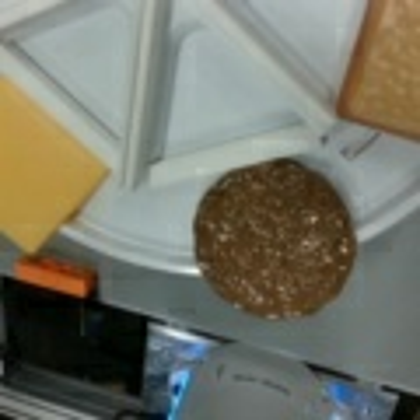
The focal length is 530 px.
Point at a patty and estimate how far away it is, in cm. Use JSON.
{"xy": [274, 239], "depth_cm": 23.2}
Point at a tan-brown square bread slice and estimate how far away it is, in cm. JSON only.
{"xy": [379, 89], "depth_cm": 18.8}
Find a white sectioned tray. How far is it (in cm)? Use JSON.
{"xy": [211, 99], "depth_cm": 22.1}
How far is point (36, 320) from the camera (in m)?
0.447
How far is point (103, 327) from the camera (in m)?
0.636
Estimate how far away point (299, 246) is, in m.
0.229
